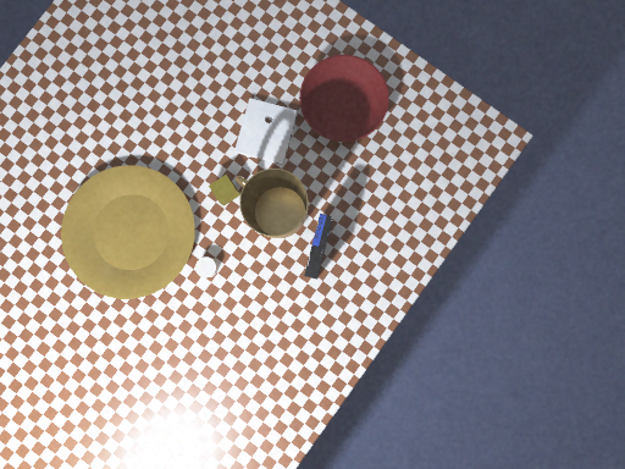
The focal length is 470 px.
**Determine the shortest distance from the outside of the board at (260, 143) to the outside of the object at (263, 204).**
Roughly 1.4 inches.

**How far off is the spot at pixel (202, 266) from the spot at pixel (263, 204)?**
Roughly 5.7 inches.

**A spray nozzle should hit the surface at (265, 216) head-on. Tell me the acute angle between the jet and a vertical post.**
Roughly 0 degrees.

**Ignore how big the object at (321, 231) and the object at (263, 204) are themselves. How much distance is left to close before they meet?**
Roughly 0.7 inches.

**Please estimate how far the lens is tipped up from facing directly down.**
Roughly 4 degrees.

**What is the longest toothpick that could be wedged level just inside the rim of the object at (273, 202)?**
Roughly 3.8 inches.

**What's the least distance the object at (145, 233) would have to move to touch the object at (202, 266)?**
Roughly 0.6 inches.

